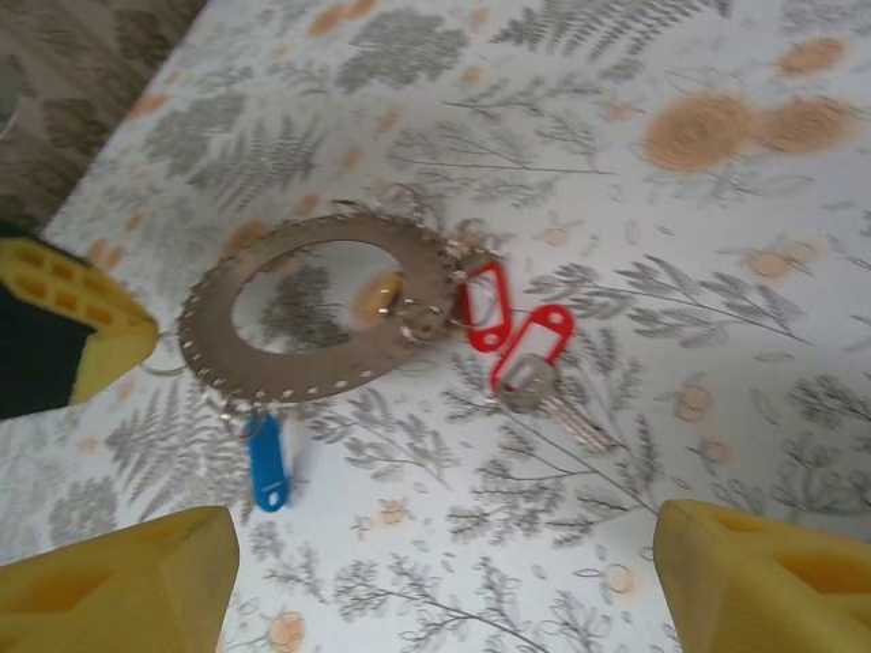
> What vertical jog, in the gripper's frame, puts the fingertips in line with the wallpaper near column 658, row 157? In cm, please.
3.9 cm up
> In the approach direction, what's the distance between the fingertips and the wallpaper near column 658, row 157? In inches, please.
around 7.4 in
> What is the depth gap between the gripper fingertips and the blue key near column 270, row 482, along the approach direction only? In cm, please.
around 12.7 cm
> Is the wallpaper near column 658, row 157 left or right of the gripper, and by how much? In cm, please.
10.3 cm right
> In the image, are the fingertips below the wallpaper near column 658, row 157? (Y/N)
Y
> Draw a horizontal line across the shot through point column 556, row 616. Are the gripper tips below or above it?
above
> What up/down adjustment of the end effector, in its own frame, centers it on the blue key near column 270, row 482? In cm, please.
10.1 cm down
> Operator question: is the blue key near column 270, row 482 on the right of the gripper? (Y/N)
N
